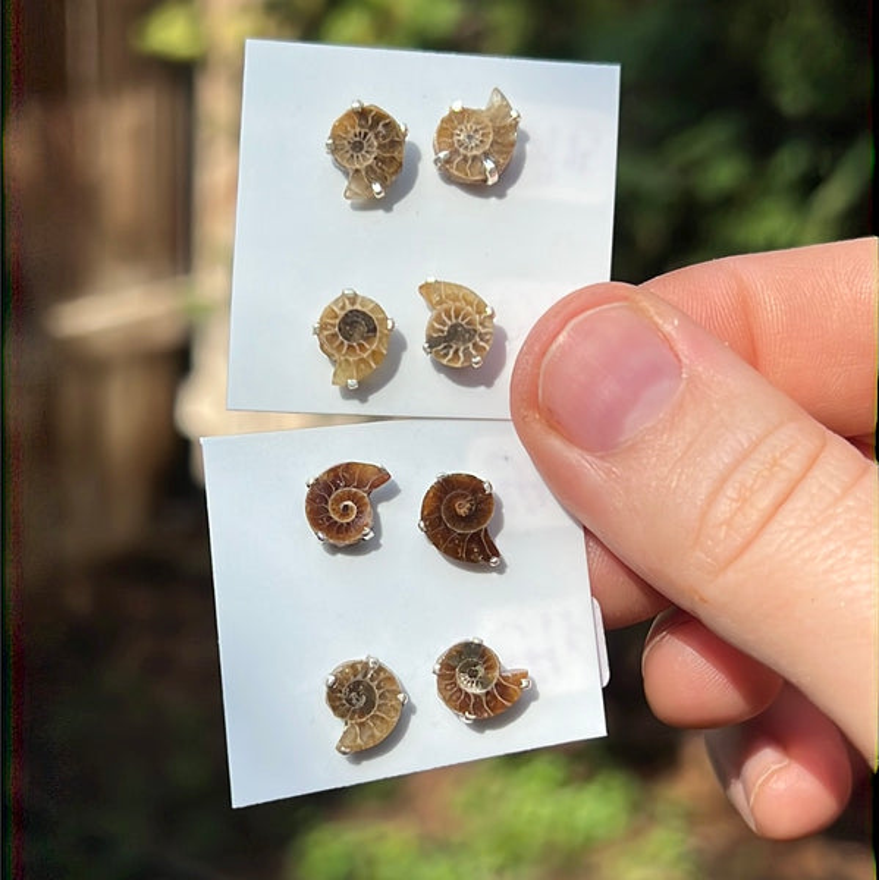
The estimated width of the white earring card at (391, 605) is 4.2 centimeters.
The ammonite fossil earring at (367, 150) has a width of 0.8 centimeters.
